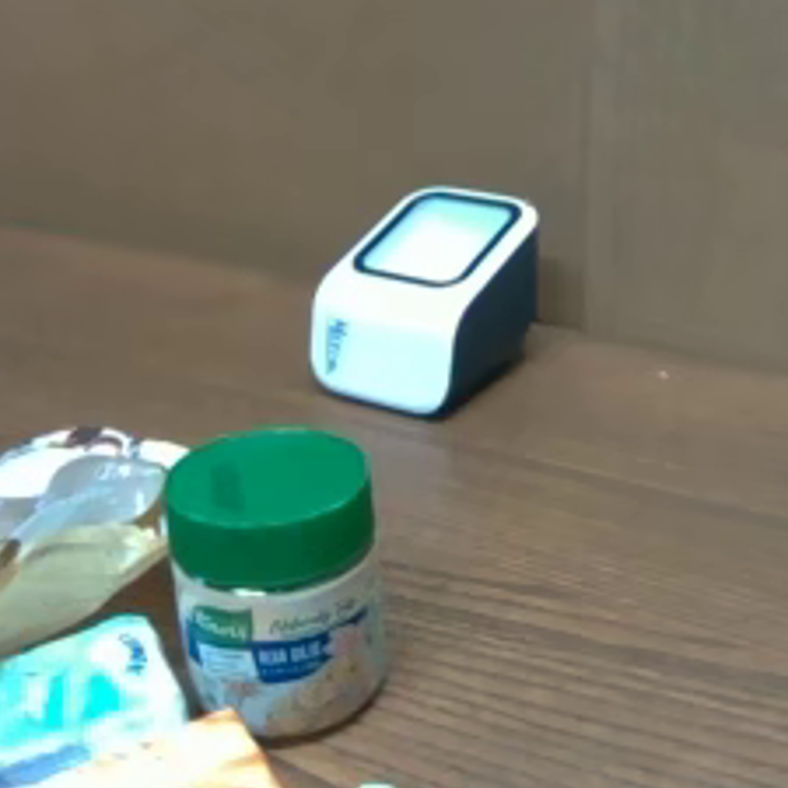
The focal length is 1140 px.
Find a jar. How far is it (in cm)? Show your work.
Position in the image: (271, 523)
Endpoints: (260, 430), (294, 733)
Apparent span = √((294 − 260)² + (733 − 430)²) = 305 px
Real span ≈ 9.9 cm
Depth = focal length × real span / apparent span = 1140 × 9.9 / 305 = 37.0 cm
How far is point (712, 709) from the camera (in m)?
0.39
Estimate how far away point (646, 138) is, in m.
0.64
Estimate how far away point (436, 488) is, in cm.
52.7
